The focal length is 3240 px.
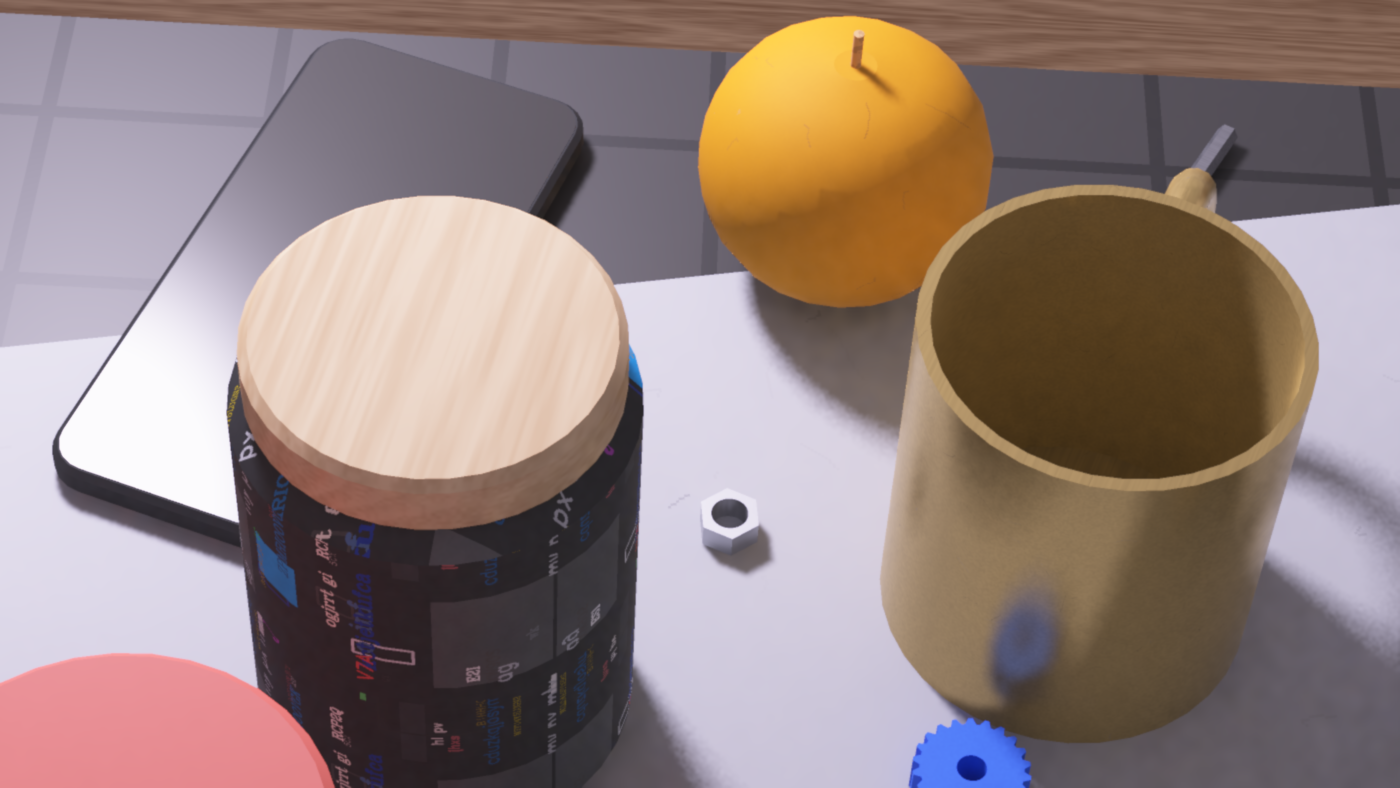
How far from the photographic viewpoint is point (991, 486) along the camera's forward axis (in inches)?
26.20

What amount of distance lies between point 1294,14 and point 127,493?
4.888 ft

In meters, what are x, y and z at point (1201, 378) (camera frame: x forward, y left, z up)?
(0.732, -0.113, 0.004)

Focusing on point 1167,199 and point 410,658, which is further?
point 1167,199

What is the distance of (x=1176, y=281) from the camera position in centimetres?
71.7

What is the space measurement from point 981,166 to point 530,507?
198 millimetres

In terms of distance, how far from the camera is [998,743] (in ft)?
2.32

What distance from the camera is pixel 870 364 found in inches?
31.08

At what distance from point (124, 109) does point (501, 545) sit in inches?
10.38

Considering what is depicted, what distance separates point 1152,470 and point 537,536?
0.20 meters

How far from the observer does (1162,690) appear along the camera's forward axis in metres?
0.71

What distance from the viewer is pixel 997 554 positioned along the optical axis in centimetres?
67.9

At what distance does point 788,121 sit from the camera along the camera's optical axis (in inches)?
29.78

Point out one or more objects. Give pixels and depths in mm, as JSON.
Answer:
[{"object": "nut", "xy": [732, 508], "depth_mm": 755}]

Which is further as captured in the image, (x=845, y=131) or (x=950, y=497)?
(x=845, y=131)

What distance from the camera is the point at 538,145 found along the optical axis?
820 millimetres

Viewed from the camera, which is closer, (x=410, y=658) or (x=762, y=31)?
(x=410, y=658)

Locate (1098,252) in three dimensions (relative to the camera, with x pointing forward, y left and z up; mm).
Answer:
(717, -88, 31)
